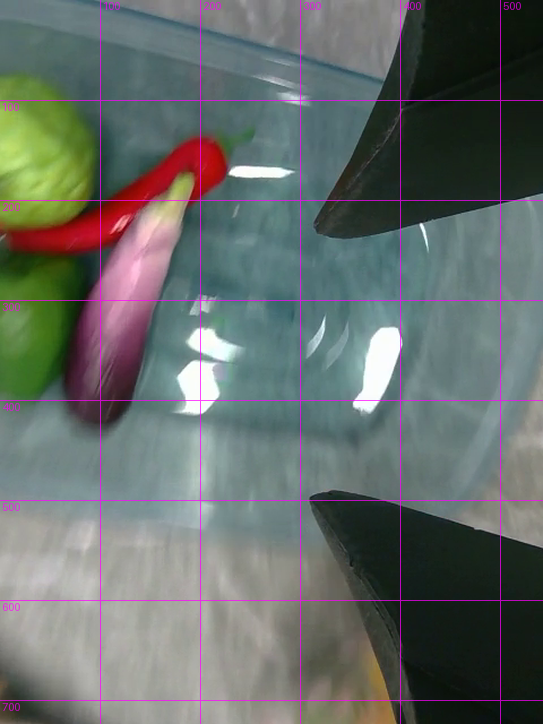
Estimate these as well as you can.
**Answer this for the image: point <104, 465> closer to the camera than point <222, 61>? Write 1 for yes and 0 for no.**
0

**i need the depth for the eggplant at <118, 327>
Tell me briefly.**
It's 0.254 metres away.

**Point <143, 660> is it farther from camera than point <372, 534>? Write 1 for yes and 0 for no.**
1

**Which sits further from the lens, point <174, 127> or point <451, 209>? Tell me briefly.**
It's point <174, 127>.

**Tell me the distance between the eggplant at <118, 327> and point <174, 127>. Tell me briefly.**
Somewhere around 0.131 metres.

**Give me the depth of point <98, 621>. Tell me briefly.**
The camera is 0.359 metres from point <98, 621>.

